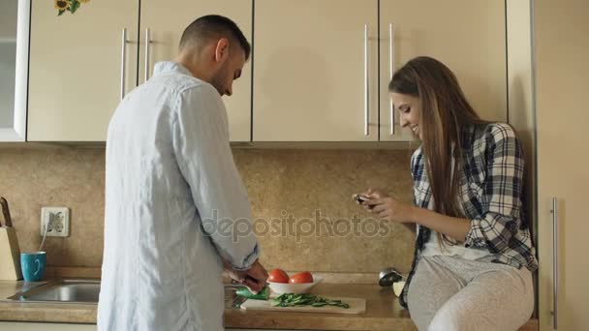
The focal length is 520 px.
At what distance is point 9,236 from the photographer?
73.5 inches

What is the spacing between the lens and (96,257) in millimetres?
1995

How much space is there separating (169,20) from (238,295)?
35.4 inches

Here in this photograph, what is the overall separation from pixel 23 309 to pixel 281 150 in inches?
38.7

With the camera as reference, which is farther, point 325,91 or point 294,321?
point 325,91

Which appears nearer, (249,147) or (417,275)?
(417,275)

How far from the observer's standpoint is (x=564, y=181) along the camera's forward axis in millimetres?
1321

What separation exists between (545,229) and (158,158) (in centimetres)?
97

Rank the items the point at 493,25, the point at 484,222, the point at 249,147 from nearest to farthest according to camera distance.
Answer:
the point at 484,222
the point at 493,25
the point at 249,147

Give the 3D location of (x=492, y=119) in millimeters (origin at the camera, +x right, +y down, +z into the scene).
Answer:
(594, -138, 1557)

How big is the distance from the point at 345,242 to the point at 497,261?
0.69 metres

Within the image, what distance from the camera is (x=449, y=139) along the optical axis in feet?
4.57

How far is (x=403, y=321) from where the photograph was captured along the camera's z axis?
1.34 m

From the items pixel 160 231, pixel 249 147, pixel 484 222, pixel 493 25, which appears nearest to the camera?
pixel 160 231

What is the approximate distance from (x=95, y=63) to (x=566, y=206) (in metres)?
1.45

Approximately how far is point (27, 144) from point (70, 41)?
407mm

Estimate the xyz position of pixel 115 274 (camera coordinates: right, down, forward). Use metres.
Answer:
(-0.38, 0.23, 1.10)

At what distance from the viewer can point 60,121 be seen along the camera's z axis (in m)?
1.68

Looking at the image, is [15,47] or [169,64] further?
[15,47]

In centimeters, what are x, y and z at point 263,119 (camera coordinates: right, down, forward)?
(-10, -14, 162)

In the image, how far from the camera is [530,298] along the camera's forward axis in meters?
1.27

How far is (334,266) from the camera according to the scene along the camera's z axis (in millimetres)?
1915

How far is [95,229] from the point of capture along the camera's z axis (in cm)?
200
